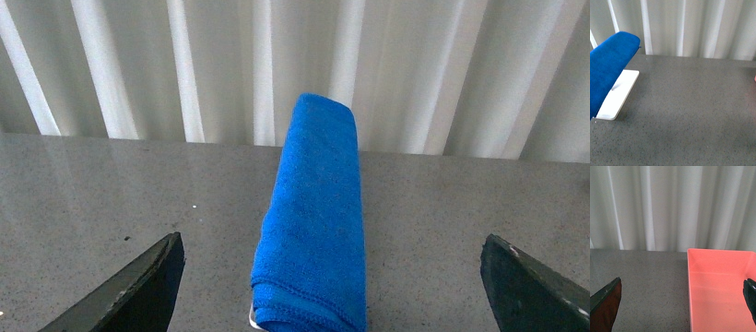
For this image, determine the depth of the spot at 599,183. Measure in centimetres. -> 62.0 centimeters.
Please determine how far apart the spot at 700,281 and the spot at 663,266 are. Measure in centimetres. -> 17.3 centimeters.
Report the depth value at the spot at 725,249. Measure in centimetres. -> 71.1 centimeters.
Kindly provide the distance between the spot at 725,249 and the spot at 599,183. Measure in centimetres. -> 64.2 centimeters.
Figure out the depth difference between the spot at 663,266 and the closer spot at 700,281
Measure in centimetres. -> 8.9 centimeters.
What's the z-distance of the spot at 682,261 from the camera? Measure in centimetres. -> 67.3 centimeters.
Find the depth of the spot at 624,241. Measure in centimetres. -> 73.0 centimeters.
